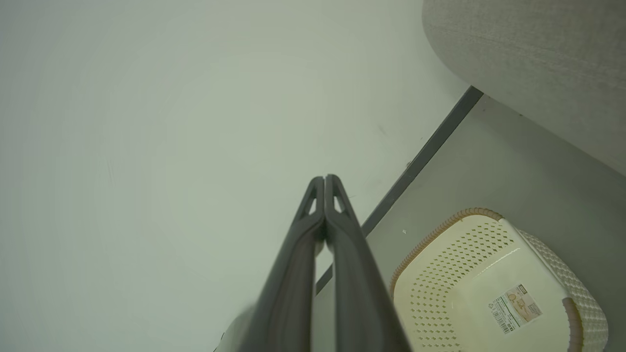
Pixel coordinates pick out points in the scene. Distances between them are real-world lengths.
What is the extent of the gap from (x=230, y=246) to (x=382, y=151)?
62.1cm

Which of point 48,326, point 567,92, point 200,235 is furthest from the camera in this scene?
point 48,326

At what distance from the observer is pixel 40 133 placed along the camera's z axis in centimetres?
53.4

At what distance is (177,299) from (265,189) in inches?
32.47

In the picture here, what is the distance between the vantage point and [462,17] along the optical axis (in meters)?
0.23

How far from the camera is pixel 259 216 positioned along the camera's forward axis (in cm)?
78.4

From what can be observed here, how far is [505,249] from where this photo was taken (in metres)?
0.42

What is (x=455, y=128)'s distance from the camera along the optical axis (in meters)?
0.62

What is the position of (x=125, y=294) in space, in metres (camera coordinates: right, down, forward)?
(-0.828, 0.530, 1.043)

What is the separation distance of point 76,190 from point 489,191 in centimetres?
103.6

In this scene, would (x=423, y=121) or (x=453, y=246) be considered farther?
(x=423, y=121)

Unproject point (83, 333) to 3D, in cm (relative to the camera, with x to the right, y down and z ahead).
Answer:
(-129.0, 89.4, 128.6)

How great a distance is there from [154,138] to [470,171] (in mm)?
747

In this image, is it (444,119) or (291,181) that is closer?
(444,119)

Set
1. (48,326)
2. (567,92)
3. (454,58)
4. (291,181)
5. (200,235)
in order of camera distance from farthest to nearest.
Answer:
(48,326)
(200,235)
(291,181)
(454,58)
(567,92)

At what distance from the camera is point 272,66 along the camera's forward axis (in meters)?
0.50

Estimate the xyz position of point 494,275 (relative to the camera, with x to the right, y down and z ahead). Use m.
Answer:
(0.334, 0.187, 0.438)

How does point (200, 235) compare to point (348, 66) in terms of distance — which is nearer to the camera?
point (348, 66)

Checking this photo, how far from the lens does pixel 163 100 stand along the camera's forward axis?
0.52 metres

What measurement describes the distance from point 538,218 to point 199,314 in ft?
4.62

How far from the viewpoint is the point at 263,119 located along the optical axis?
571 mm

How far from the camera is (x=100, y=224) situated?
2.447 feet

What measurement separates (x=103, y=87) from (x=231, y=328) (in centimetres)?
114.6
